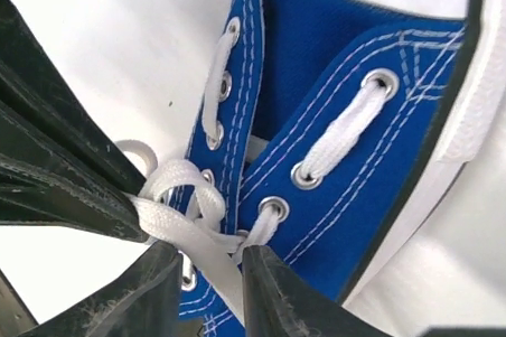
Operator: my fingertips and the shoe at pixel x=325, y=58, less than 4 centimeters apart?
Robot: No
